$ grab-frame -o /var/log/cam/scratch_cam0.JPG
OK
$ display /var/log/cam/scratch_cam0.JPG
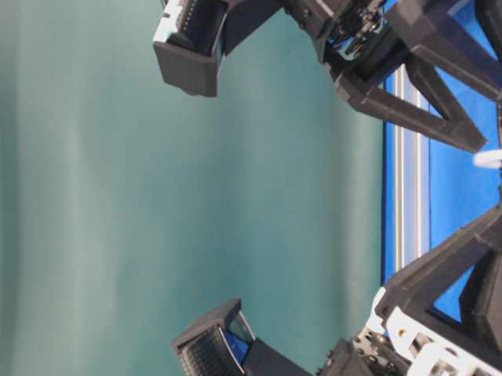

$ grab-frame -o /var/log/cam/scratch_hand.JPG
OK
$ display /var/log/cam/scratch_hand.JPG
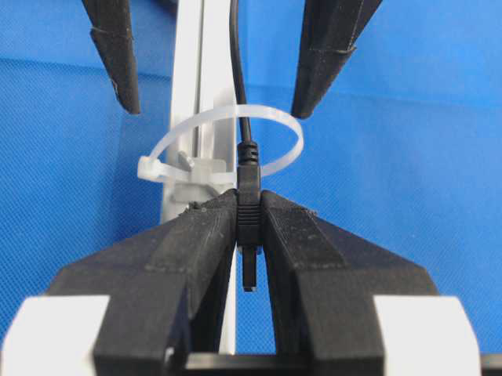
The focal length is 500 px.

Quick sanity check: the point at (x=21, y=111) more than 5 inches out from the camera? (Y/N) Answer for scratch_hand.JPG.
Y
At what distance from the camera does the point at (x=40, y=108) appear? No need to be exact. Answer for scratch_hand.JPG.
Depth: 9 inches.
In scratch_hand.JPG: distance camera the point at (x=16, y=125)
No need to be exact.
I'd say 9 inches.
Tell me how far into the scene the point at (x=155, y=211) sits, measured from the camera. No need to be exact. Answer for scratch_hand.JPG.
The point at (x=155, y=211) sits about 9 inches away.
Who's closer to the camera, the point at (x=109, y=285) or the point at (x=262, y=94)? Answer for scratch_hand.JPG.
The point at (x=109, y=285) is closer to the camera.
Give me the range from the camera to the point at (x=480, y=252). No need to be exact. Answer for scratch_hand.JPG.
I'd estimate 9 inches.
